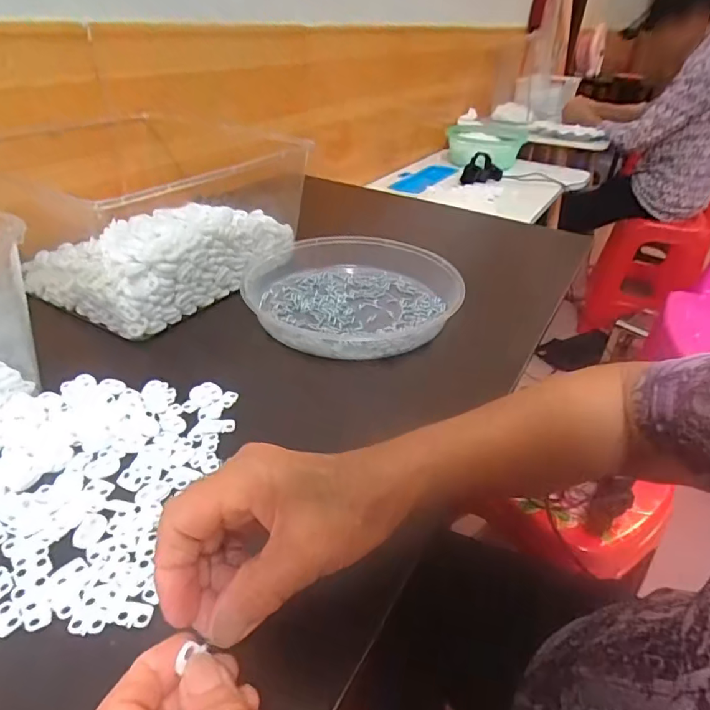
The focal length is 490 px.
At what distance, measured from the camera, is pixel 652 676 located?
0.276 metres

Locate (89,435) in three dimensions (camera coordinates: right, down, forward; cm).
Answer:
(-19.5, 5.9, 36.2)

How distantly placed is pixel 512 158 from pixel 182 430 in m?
1.431

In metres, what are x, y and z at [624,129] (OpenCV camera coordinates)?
(0.904, -0.754, 1.649)

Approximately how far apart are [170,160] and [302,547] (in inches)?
29.29

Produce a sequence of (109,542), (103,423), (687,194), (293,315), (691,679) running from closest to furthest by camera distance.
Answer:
1. (691,679)
2. (109,542)
3. (103,423)
4. (293,315)
5. (687,194)

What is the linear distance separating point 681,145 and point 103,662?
198.8cm

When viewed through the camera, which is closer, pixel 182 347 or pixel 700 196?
pixel 182 347

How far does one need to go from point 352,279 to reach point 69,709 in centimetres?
47.4

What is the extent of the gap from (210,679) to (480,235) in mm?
816

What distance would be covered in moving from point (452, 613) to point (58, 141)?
0.819 m

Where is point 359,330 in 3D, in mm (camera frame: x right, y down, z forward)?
(4, -25, 509)

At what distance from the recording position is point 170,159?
2.556ft

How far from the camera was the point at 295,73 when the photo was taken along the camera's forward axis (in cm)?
102.4

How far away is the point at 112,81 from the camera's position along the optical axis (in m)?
0.672

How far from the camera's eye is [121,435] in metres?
0.366

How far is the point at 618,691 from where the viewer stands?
0.284 m

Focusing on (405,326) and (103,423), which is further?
(405,326)

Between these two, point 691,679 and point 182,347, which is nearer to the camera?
point 691,679

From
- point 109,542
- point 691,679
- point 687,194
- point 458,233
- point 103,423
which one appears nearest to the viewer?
point 691,679

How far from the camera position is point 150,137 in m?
0.735

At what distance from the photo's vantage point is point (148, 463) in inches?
13.74

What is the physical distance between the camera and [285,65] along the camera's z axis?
99.4 centimetres
